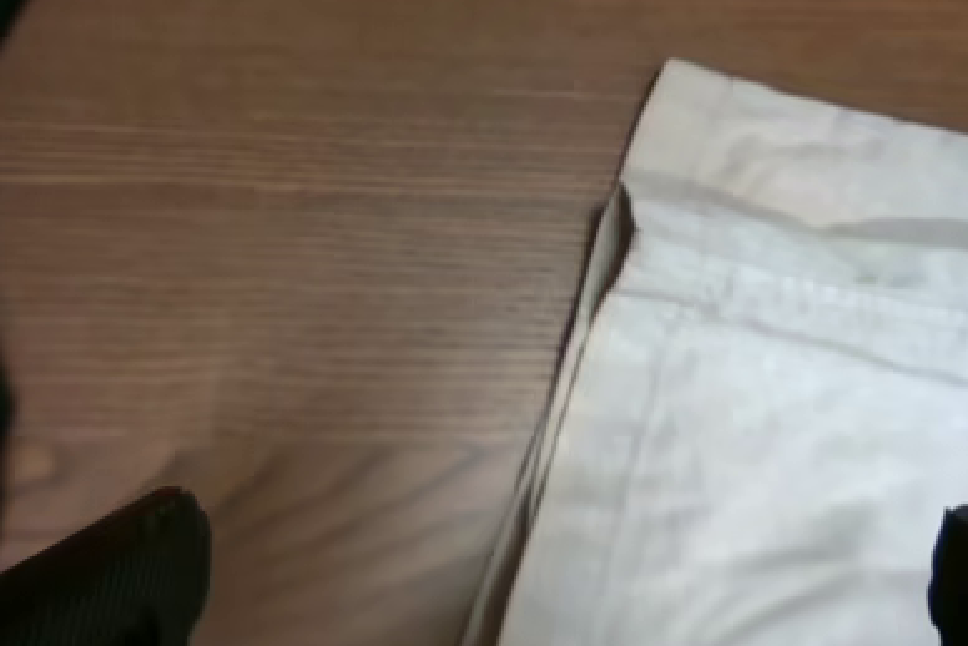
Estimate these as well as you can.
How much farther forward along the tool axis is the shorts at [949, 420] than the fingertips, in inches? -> 6.9 inches.
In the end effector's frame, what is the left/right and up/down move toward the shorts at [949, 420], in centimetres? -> Right 14.1 centimetres; down 12.0 centimetres.
